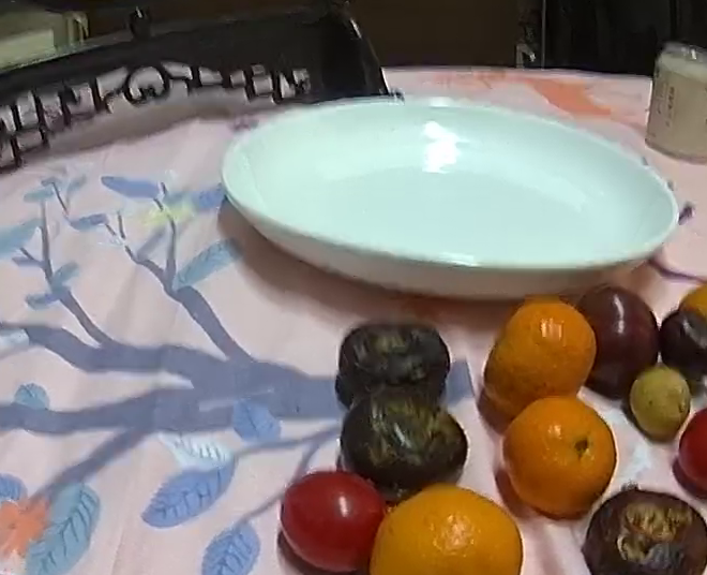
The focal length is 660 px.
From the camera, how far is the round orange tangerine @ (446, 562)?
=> 14.7 centimetres
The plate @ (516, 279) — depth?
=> 26.5 centimetres
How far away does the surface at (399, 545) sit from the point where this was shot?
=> 15.3 centimetres
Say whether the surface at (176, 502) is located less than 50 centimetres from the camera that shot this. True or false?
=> true
